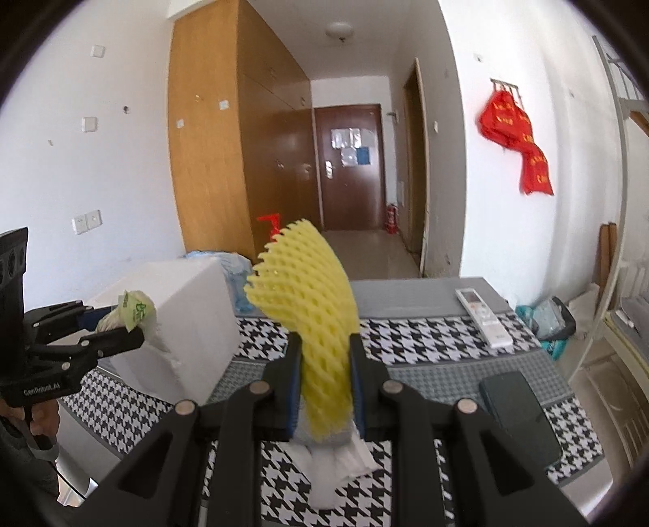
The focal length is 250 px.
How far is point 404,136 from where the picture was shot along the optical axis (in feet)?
8.19

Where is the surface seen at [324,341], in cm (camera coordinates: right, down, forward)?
(0.0, 2.7, 10.3)

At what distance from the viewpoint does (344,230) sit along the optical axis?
3.97 m

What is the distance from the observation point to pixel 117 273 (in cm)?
101.0

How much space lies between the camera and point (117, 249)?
1007mm

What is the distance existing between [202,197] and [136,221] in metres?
0.48

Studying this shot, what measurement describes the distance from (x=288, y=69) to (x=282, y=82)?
39.0 centimetres

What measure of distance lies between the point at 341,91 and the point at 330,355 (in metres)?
4.11

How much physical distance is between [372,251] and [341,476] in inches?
114.56

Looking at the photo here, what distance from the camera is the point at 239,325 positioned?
1.530 feet

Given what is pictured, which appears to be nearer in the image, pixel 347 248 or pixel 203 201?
pixel 203 201

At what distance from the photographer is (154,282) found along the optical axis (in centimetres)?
29.0

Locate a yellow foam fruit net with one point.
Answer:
[316, 307]

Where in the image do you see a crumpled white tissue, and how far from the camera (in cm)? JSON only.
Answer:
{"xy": [345, 458], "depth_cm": 20.5}

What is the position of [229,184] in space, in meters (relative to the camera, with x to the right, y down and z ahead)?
(-0.590, -0.569, 1.387)

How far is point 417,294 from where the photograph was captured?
0.52 m

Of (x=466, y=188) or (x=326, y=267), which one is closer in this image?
(x=326, y=267)

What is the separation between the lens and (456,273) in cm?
136.8
